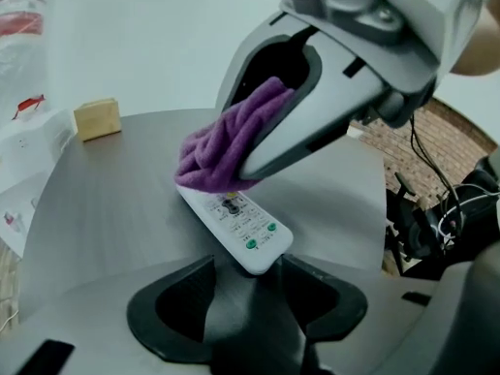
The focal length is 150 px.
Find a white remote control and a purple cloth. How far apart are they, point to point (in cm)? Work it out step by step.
White remote control: pixel (249, 234), depth ≈ 11.1 cm
Purple cloth: pixel (210, 154), depth ≈ 10.4 cm
Difference across the image ≈ 6.7 cm
Depth difference = 11.1 - 10.4 = 0.7 cm
Distance = √(difference across the image² + depth difference²) = √(6.7² + 0.7²) = 6.7 cm
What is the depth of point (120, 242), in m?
0.10
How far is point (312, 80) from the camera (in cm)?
7.6
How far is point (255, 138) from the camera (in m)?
0.10
